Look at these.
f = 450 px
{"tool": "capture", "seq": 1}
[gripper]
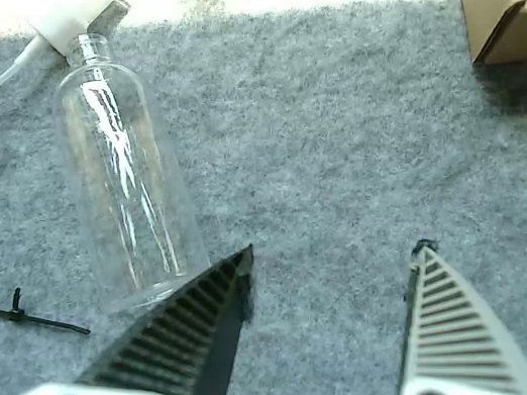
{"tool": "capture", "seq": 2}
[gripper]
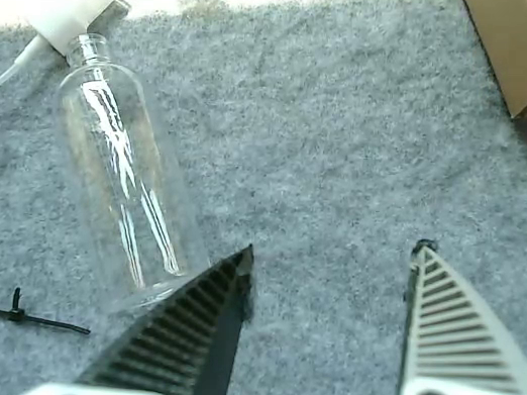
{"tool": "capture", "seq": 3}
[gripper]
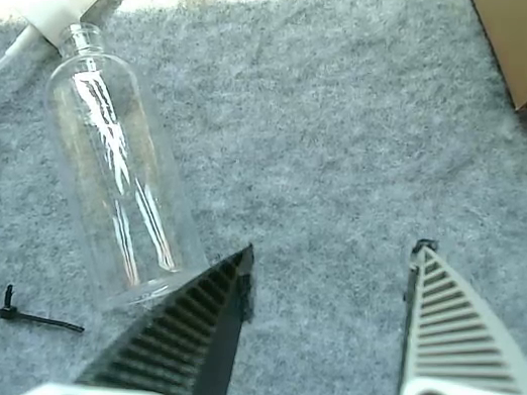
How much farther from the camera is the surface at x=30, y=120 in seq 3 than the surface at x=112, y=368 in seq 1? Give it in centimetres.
12.1 centimetres
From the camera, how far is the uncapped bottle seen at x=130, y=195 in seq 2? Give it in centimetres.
20.0 centimetres
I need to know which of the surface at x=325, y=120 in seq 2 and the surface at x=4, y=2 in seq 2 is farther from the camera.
The surface at x=4, y=2 in seq 2
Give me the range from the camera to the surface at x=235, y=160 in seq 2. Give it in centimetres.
19.6 centimetres
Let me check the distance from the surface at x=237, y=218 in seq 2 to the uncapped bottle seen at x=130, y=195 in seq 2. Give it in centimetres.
4.9 centimetres
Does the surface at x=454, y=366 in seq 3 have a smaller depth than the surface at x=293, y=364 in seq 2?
Yes
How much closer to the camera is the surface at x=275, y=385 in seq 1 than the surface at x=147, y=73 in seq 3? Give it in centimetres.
2.7 centimetres
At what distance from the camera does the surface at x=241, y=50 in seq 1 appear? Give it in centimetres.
20.5 centimetres
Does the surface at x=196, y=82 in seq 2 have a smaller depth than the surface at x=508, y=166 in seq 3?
No
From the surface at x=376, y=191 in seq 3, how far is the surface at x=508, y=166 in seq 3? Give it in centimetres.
5.1 centimetres
